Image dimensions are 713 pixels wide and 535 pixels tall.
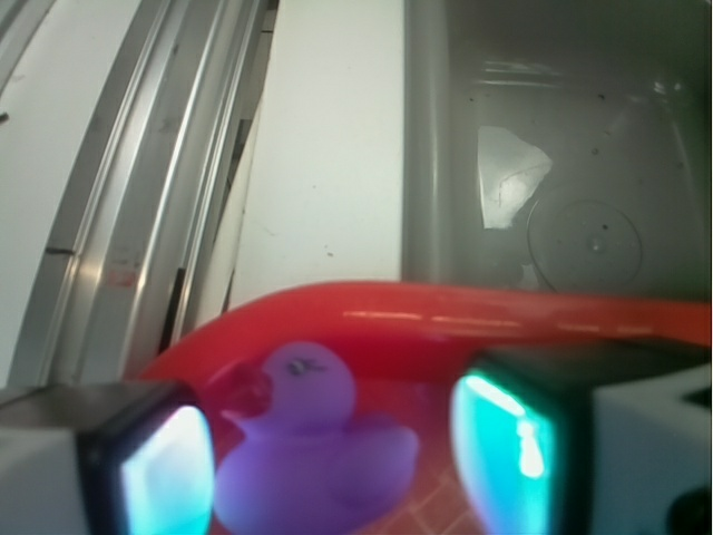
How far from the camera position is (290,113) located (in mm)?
114

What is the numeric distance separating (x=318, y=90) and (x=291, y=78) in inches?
0.40

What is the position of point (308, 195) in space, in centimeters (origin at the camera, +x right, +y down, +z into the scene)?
(-0.9, -2.2, 10.6)

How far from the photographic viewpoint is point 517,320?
0.07 meters

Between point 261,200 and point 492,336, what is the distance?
2.79 inches

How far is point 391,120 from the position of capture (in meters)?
0.11

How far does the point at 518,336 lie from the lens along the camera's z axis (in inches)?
2.92

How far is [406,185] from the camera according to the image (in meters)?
0.11

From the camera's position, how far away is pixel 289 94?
4.56 inches

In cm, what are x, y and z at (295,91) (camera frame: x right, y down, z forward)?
(-1.4, -5.8, 11.6)

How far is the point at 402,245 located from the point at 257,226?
1.61 inches

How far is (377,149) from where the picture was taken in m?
0.11

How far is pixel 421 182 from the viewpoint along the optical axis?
107 millimetres

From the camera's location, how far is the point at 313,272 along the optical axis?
0.10 metres

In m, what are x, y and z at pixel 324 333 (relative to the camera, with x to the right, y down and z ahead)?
(-0.003, 0.012, 0.073)
